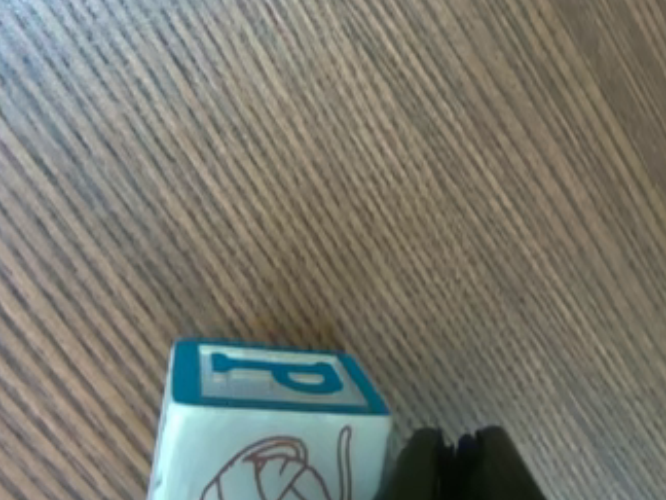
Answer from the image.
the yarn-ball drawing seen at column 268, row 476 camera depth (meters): 0.089
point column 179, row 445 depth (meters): 0.087
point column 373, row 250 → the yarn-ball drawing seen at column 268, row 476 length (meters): 0.044
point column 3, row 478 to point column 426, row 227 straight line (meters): 0.077
